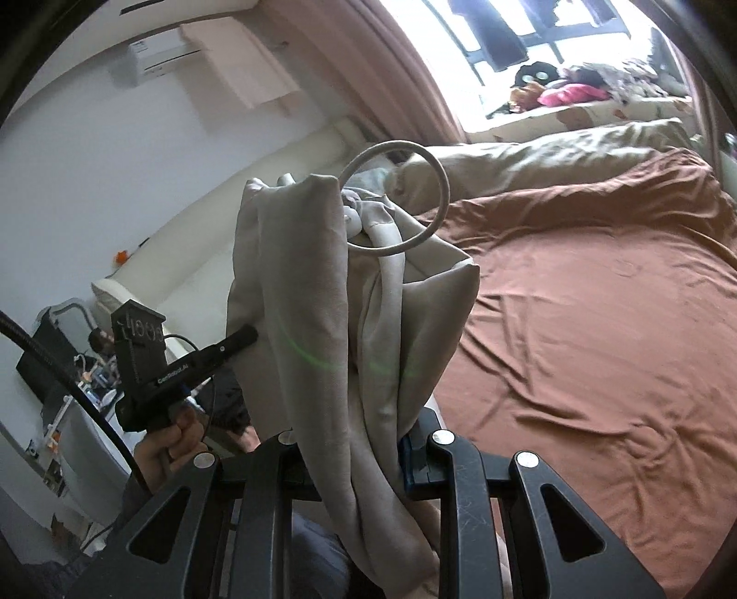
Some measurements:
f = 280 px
estimated depth of point (378,505) - 75 millimeters
camera depth of point (406,71) - 1122 millimeters
range to point (133,375) - 192 millimeters
line length point (240,85) to point (588,477) - 1821 millimeters
more distant: point (240,85) or point (431,381) - Point (240,85)
nearer of point (332,338) and point (588,477) - Point (332,338)
